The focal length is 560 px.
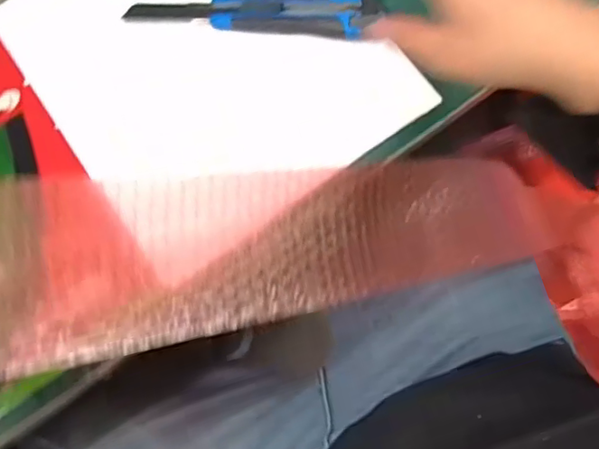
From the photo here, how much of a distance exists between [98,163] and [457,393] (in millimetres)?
319

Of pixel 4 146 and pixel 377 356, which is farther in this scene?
pixel 377 356

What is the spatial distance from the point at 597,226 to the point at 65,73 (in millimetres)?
806

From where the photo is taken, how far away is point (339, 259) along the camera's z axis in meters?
0.41

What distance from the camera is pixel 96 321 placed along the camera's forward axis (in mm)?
339

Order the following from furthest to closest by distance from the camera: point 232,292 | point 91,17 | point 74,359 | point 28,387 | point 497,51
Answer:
point 91,17 → point 28,387 → point 232,292 → point 74,359 → point 497,51

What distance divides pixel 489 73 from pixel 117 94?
30.1cm

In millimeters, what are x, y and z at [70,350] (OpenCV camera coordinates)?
(-119, 65, 327)

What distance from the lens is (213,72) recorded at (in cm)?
46.6

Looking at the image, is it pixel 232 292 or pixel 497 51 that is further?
pixel 232 292

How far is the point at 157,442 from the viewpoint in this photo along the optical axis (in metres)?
0.55

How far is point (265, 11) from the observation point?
449 millimetres

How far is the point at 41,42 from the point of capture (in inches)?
18.88

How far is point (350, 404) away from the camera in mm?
498

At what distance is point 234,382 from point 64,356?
0.35 meters

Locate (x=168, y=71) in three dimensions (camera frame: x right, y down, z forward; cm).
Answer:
(-10.5, -12.6, 46.6)

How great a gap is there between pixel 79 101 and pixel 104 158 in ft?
0.17

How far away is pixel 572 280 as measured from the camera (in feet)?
3.08

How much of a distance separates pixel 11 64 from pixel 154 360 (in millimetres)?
321

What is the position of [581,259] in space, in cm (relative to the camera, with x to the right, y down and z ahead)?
(48.4, 6.1, 91.6)

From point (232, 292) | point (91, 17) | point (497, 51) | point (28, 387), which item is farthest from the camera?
point (91, 17)

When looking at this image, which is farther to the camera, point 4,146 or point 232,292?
point 4,146

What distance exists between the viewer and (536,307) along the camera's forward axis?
52.5 centimetres
